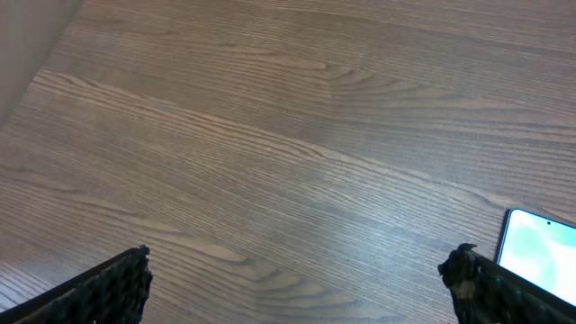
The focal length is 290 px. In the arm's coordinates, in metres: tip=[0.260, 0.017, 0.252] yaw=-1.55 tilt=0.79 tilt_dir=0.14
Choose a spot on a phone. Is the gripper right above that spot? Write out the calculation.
Phone: pixel (536, 248)
Spot straight below the gripper: (313, 262)
Error right in the image ≈ 0.240 m
Error up in the image ≈ 0.015 m
Image right, in the arm's axes = (cos(yaw), sin(yaw)) = (cos(-1.55), sin(-1.55)) = (0.021, -1.000)
Image up, in the arm's axes = (-sin(yaw), cos(yaw)) = (1.000, 0.021)
Move = error right × image right + error up × image up = 0.240 × (0.021, -1.000) + 0.015 × (1.000, 0.021) = (0.020, -0.240) m
New position = tip + move = (0.260, 0.017) + (0.020, -0.240) = (0.280, -0.223) m
Distance to move = √(0.020² + (-0.240)²) = 0.241 m
Lined up (within 0.02 m)? 0.241 ≥ 0.02, so no
